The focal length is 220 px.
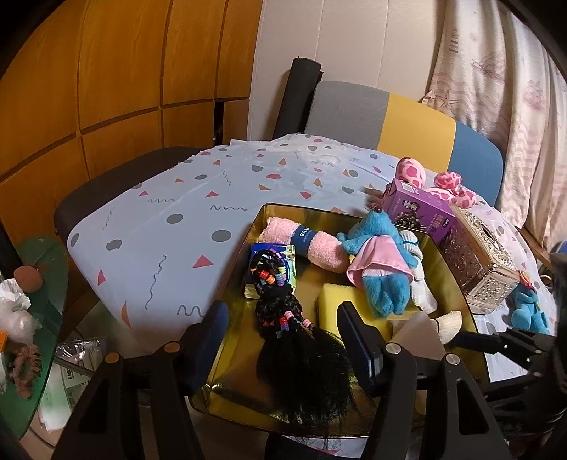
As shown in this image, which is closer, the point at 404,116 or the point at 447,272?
the point at 447,272

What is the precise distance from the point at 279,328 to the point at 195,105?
1090 millimetres

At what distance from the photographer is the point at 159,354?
0.224 feet

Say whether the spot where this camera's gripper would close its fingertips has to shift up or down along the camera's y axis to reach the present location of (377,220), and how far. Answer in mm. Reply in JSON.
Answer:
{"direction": "up", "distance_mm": 66}

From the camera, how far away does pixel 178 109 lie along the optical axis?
0.755m

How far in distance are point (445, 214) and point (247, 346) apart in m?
0.337

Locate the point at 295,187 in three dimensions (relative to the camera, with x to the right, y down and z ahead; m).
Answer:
(0.031, -0.133, 0.468)

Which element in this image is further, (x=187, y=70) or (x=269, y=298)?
(x=187, y=70)

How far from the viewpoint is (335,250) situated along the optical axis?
0.255 m

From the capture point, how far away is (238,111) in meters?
1.172

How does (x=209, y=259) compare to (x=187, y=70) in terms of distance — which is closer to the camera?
(x=209, y=259)

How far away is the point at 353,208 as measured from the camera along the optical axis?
0.427 m

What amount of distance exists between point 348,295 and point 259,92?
1482 millimetres

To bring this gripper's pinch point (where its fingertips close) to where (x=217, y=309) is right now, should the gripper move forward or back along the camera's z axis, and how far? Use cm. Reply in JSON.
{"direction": "back", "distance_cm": 2.7}

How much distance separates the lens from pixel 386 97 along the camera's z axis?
78.3cm

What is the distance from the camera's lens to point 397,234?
251 mm

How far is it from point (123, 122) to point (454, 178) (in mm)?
1015

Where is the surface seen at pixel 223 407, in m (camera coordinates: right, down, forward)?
(-0.050, 0.137, 0.145)

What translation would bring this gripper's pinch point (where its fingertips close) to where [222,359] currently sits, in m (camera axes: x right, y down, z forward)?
(-0.054, 0.069, 0.047)

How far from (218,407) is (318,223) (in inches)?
10.58

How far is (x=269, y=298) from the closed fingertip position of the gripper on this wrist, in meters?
0.065

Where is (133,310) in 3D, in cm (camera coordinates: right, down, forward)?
(-17.2, 7.4, 20.3)

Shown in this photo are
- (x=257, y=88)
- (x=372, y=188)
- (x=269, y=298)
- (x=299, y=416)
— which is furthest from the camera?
(x=257, y=88)

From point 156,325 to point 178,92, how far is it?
0.973 m

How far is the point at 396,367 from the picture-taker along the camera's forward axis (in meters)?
0.061

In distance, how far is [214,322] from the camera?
0.094 meters

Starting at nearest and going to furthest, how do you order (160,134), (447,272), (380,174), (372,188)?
(447,272)
(372,188)
(380,174)
(160,134)
